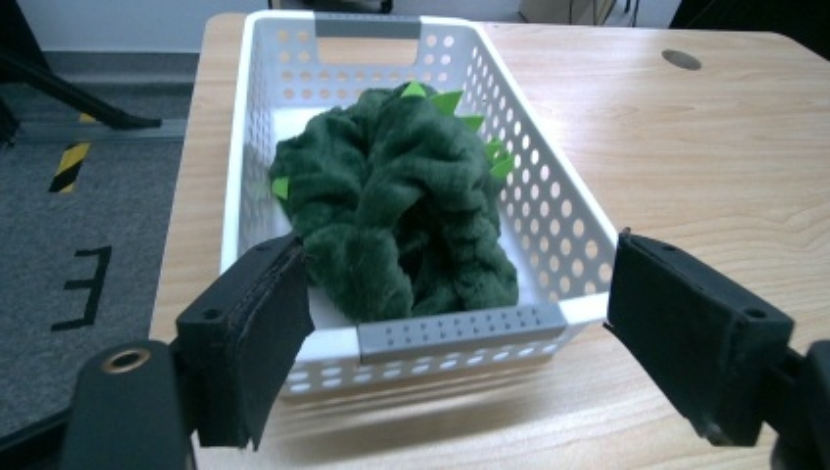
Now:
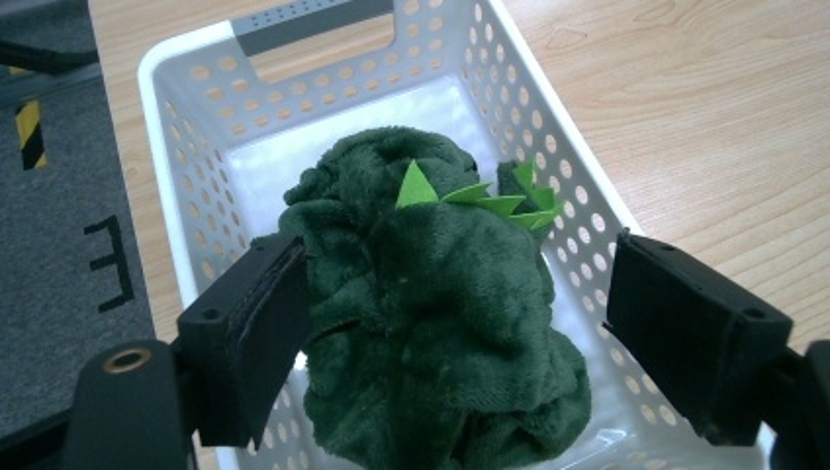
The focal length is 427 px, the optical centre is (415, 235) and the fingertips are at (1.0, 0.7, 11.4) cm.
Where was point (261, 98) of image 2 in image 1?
[313, 73]
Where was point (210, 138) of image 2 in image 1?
[268, 92]
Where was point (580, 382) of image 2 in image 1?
[509, 280]
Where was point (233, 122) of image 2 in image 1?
[287, 86]
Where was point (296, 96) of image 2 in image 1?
[337, 82]
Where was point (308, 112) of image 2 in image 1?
[341, 99]
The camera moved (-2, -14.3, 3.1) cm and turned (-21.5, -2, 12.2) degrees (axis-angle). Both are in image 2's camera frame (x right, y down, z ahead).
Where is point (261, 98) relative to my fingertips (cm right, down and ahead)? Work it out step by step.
Same point in image 1: (313, 73)
Lens distortion: small
Without the rotation = (313, 73) rotated by (21.5, 2, -12.2) degrees = (247, -115)
Shift in y = -115 - 98 = -213 px
Pixels from centre = -115 - 235 = -350 px
Depth = (focal length × move down - pixels from centre × move ahead) / shift = (427 × (-14.3) - (-350) × 3.1) / (-213) = (-6106.1 - (-1085)) / (-213) = -5021.1 / (-213) = 23.6 cm
Right of the camera = (x - centre x) × depth / focal length = (261 - 415) × 23.6 / 427 = -8.5 cm
Down from the camera = (y - centre y) × depth / focal length = (98 - 235) × 23.6 / 427 = -7.6 cm
From the fingertips = (right, down, depth) - fingertips = (-8.5, -7.6, 23.6) - (1.0, 0.7, 11.4) = (-9.5, -8.3, 12.2) cm
Would the fingertips close on that exact spot? no
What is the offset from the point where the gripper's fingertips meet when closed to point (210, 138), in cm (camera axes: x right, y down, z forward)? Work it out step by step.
Same point in image 1: (268, 92)
Lens distortion: small
Without the rotation = (268, 92) rotated by (21.5, 2, -12.2) degrees = (204, -73)
Shift in y = -73 - 138 = -211 px
Pixels from centre = -73 - 235 = -308 px
Depth = (focal length × move down - pixels from centre × move ahead) / shift = (427 × (-14.3) - (-308) × 3.1) / (-211) = (-6106.1 - (-954.8)) / (-211) = -5151.3 / (-211) = 24.4 cm
Right of the camera = (x - centre x) × depth / focal length = (210 - 415) × 24.4 / 427 = -11.7 cm
Down from the camera = (y - centre y) × depth / focal length = (138 - 235) × 24.4 / 427 = -5.5 cm
From the fingertips = (right, down, depth) - fingertips = (-11.7, -5.5, 24.4) - (1.0, 0.7, 11.4) = (-12.7, -6.2, 13.0) cm
Would the fingertips close on that exact spot? no
